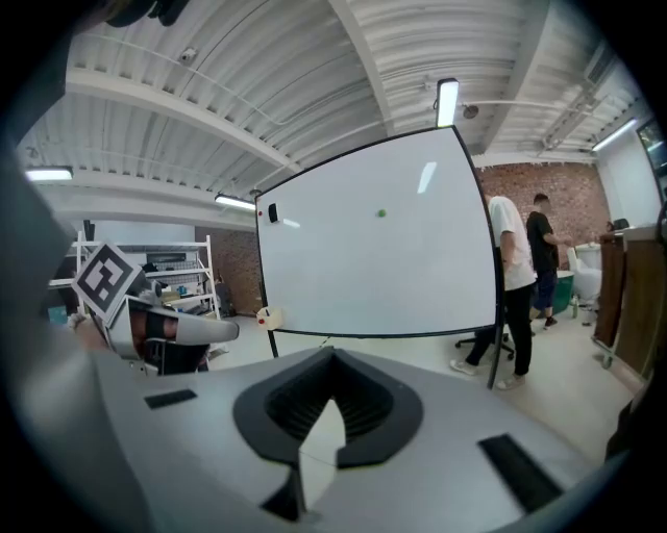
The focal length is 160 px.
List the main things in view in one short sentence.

A whiteboard on a stand, two people, metal shelves, ceiling lights, a brick wall and a gripper are in view.

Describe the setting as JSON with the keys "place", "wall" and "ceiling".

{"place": "indoor workspace", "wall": "brick and white", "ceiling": "white, ribbed, with beams"}

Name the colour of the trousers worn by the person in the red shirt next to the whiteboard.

The shirt is white, not red; the trousers are black.

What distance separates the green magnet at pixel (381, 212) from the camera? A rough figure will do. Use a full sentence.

From the lens, the green magnet at pixel (381, 212) is about 65 cm away.

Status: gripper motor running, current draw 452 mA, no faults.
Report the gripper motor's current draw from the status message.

452 mA

